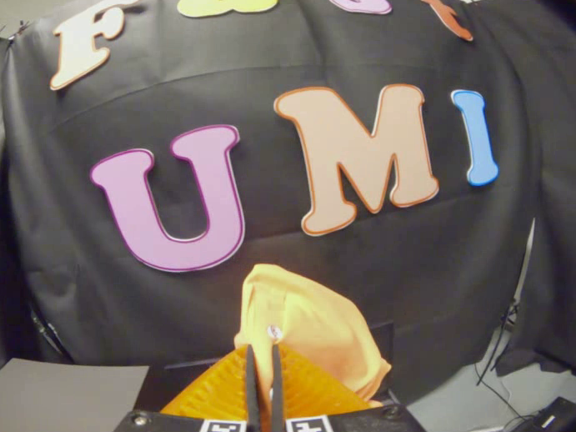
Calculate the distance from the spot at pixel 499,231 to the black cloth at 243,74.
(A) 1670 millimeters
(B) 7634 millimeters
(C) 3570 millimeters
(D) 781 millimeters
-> (D) 781 millimeters
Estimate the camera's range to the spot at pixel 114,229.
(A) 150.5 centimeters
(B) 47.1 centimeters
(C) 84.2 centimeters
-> (B) 47.1 centimeters
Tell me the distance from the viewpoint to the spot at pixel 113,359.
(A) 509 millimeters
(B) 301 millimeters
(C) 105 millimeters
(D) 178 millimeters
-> (A) 509 millimeters
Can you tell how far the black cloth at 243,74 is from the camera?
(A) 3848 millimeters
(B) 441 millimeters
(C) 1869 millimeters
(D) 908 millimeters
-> (B) 441 millimeters
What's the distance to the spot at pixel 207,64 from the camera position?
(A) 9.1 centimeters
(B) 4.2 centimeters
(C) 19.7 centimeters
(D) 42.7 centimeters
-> (D) 42.7 centimeters
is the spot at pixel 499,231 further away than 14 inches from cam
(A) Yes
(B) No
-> (A) Yes
